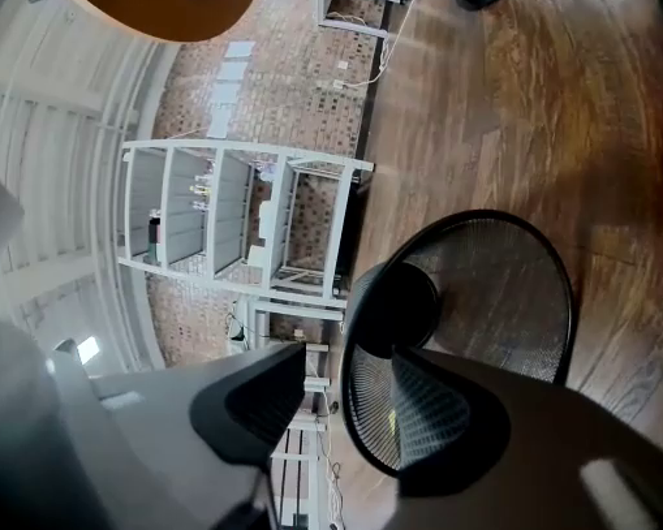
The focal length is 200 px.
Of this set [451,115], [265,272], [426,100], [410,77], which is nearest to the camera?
[451,115]

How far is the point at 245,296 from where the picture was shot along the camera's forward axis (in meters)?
1.47

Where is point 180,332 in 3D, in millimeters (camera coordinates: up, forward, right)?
(-839, 2089, -1862)

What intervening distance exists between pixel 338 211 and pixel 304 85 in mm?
1325

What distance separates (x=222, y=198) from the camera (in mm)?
1251

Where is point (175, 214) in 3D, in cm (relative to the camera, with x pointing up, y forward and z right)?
(36.5, 127.7, -119.3)

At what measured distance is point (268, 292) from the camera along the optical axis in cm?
131.1

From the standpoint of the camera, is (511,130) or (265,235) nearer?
(511,130)

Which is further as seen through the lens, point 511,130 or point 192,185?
point 192,185

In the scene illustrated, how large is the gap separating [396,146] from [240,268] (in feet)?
5.71

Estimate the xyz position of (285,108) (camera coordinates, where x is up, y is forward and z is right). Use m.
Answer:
(1.370, 1.443, -0.436)

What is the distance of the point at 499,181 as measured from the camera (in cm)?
22.6

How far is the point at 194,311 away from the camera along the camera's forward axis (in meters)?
2.01

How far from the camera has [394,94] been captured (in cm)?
83.0

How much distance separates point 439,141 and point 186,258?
6.337 feet

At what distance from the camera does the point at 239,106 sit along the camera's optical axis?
1419 millimetres

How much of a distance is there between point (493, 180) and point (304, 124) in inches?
68.44

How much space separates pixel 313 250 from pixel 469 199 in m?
1.58

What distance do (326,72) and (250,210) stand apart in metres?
1.45

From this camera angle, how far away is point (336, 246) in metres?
1.23

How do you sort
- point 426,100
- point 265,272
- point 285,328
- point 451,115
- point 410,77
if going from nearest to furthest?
point 451,115 < point 426,100 < point 410,77 < point 265,272 < point 285,328

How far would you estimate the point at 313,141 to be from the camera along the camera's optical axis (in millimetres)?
1536
